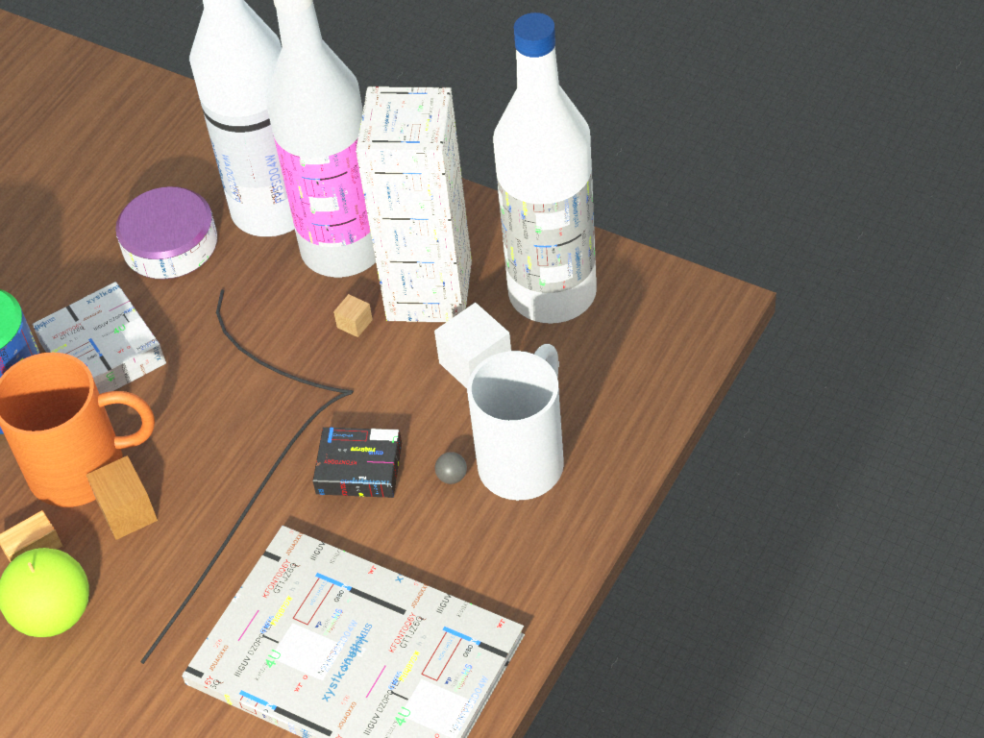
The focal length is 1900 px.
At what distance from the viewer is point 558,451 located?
4.874 ft

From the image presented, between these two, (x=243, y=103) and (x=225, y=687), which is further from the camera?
(x=243, y=103)

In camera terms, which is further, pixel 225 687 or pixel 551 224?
pixel 551 224

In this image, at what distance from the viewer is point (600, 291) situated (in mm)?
1626

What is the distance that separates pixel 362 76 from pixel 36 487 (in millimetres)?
1621

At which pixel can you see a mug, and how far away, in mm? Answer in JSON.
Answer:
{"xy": [71, 444], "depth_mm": 1470}

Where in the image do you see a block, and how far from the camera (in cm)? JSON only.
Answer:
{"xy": [353, 315], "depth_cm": 160.1}

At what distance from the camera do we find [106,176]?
1751 millimetres

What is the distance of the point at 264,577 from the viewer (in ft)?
4.786

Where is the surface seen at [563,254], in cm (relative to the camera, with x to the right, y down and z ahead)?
(5.8, -9.3, 154.1)

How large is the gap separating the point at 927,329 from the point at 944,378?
87 millimetres

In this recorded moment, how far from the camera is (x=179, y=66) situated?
3072 millimetres

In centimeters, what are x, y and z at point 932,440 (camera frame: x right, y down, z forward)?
(58.7, 9.5, 252.8)

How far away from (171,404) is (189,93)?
37.0 centimetres

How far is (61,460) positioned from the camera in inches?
58.21

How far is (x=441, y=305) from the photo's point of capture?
62.94 inches

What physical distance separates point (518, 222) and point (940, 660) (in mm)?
1079

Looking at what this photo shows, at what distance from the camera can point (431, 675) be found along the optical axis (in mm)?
1397
